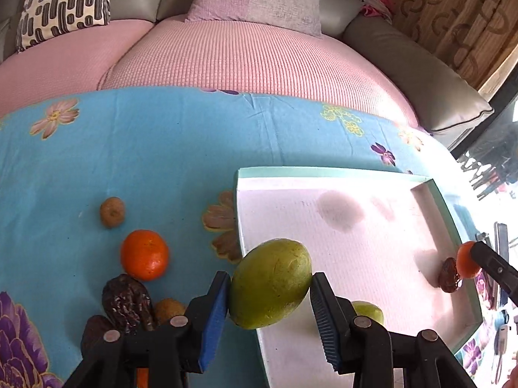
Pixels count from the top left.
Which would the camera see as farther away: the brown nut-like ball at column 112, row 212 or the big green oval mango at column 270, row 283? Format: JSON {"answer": "brown nut-like ball"}
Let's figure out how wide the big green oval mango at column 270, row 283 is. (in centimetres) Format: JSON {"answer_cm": 3.6}
